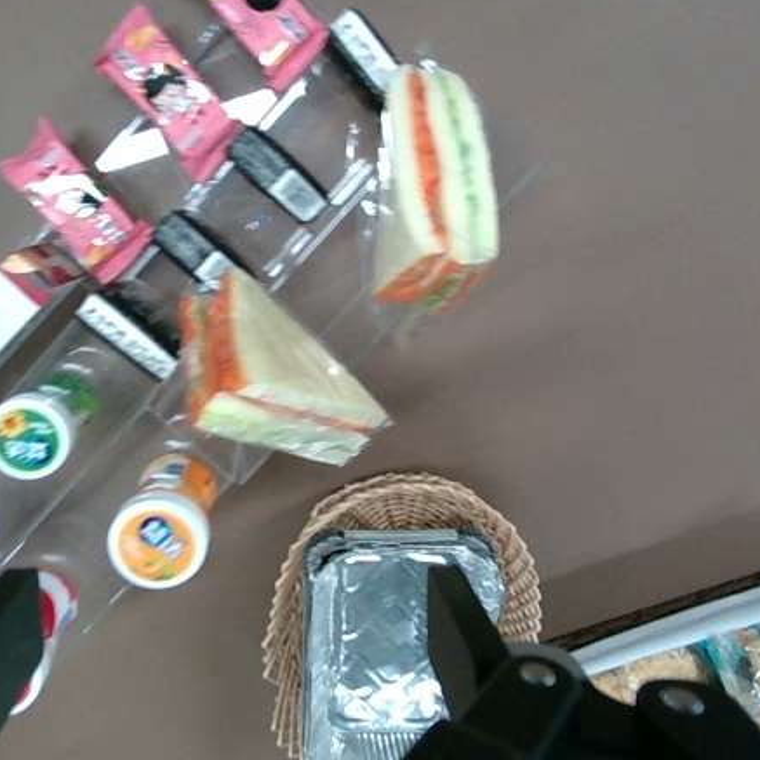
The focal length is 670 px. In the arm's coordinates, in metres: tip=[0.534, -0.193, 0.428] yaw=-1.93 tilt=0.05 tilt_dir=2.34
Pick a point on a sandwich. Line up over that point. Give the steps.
Sandwich: pixel (268, 386)
Spot straight below the gripper: (272, 386)
Error right in the image ≈ -0.002 m
Error up in the image ≈ -0.001 m
Image right, in the arm's axes = (cos(yaw), sin(yaw)) = (cos(-1.93), sin(-1.93)) = (-0.352, -0.936)
Image up, in the arm's axes = (-sin(yaw), cos(yaw)) = (0.936, -0.352)
Move = error right · image right + error up · image up = -0.002 · (-0.352, -0.936) + (-0.001) · (0.936, -0.352) = (0.000, 0.002) m
Goal = tip + move = (0.534, -0.193) + (0.000, 0.002) = (0.534, -0.191) m
Distance to move = √(0.000² + 0.002²) = 0.002 m
Lined up to begin with (within 0.02 m)? 0.002 < 0.02, so yes
